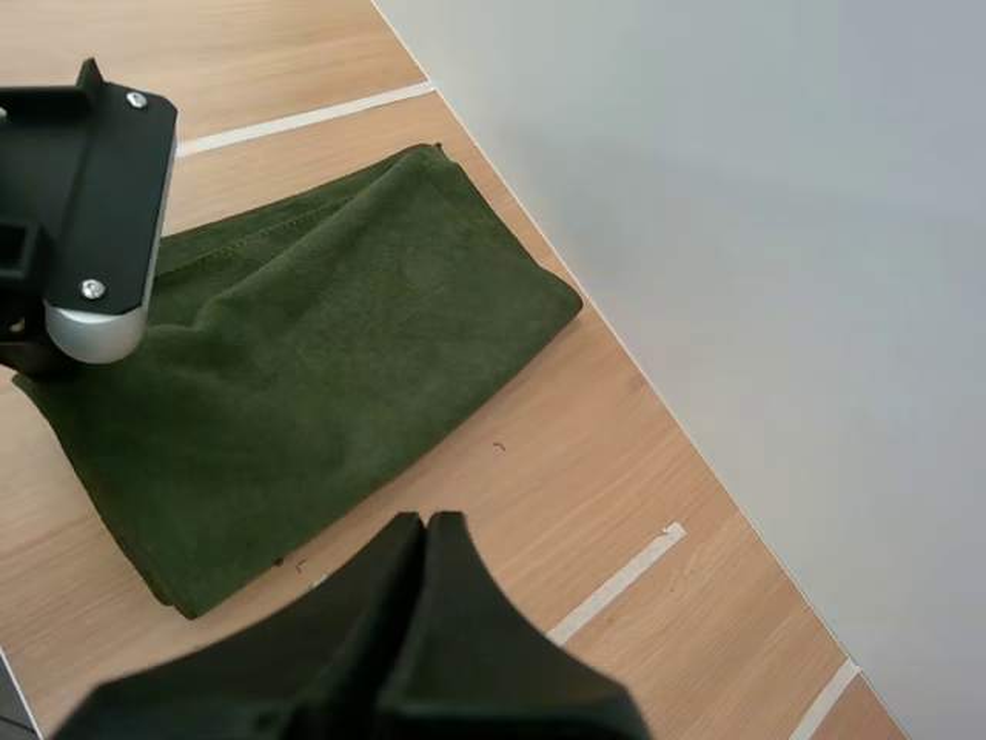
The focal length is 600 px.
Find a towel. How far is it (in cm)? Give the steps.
Pixel: (308, 370)
Endpoints: (91, 498), (486, 203)
Apparent size = √((486 - 91)² + (498 - 203)²) = 493 px
Actual size ≈ 35.5 cm
Distance from the camera = focal length · actual size / apparent size = 600 · 35.5 / 493 = 43.2 cm
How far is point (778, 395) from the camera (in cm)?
40.8
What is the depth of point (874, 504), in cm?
38.5
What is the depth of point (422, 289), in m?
0.454
